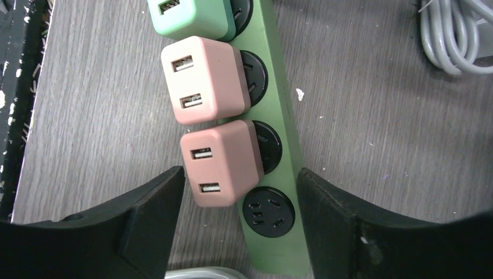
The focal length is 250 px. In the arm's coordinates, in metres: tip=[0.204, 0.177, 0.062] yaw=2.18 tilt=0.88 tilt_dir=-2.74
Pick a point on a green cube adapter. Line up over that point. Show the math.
Green cube adapter: pixel (185, 18)
Where the gripper would land: (238, 173)
Gap right in the image ≈ -0.031 m
Gap up in the image ≈ 0.075 m
Image right, in the arm's axes = (cos(yaw), sin(yaw)) = (cos(2.18), sin(2.18)) = (-0.572, 0.820)
Image up, in the arm's axes = (-sin(yaw), cos(yaw)) = (-0.820, -0.572)
Move = gap right × image right + gap up × image up = -0.031 × (-0.572, 0.820) + 0.075 × (-0.820, -0.572) = (-0.044, -0.068) m
Target = tip + move = (0.204, 0.177) + (-0.044, -0.068) = (0.160, 0.109) m
Distance to move = √((-0.044)² + (-0.068)²) = 0.081 m
Lined up before the move (within 0.02 m)? 0.081 ≥ 0.02, so no
